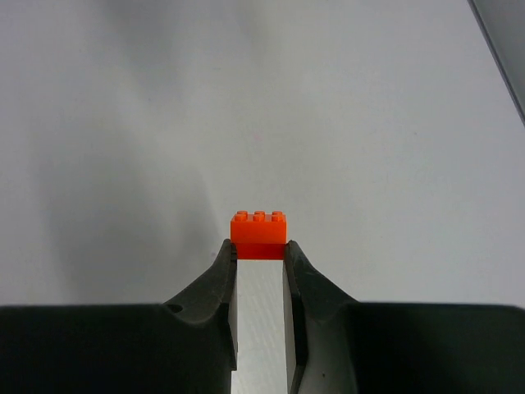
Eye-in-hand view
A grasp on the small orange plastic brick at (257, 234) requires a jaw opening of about 2.4cm.
